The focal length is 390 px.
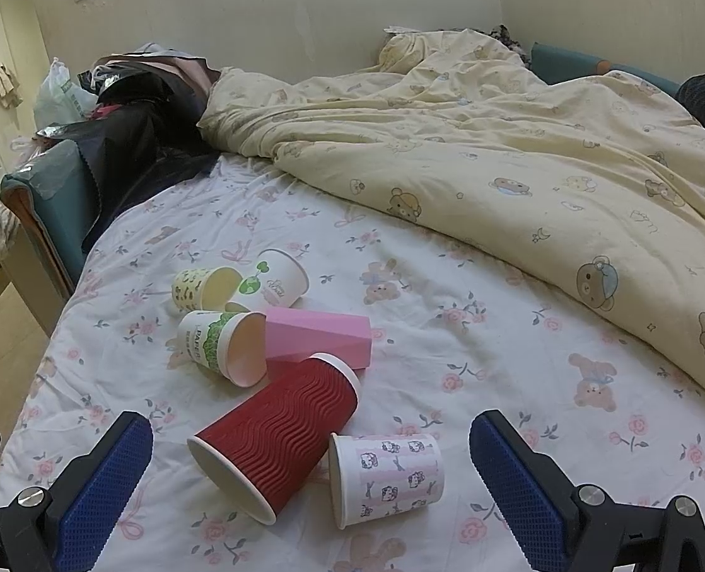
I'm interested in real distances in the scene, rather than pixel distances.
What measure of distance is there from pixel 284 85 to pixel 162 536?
4.125 ft

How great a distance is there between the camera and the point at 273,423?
249mm

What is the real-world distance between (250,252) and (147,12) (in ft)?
4.68

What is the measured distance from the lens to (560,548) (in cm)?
5.9

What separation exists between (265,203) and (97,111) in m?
0.75

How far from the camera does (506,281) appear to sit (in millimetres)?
430

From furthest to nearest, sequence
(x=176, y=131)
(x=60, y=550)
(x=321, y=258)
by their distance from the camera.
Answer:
(x=176, y=131) > (x=321, y=258) > (x=60, y=550)

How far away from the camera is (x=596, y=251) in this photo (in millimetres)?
356

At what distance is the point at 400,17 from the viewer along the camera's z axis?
52.58 inches

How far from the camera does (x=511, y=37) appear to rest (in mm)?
1335

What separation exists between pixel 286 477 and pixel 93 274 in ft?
1.58

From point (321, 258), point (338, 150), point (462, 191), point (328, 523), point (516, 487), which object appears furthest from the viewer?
point (338, 150)

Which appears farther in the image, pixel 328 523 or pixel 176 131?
pixel 176 131

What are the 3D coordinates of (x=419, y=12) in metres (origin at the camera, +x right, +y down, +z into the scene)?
(0.312, -1.153, 1.328)

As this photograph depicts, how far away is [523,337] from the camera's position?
1.186 ft

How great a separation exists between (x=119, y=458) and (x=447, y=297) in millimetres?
379

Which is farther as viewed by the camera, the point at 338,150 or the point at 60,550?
the point at 338,150

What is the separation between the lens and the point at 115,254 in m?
0.55

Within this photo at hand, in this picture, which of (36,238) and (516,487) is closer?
(516,487)

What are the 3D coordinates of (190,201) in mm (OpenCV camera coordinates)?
(-315, -169, 707)

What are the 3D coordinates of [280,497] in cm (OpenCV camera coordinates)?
(-4.5, 14.0, 22.7)

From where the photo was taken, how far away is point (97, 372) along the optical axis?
14.63 inches

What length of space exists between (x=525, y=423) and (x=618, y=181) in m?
0.43
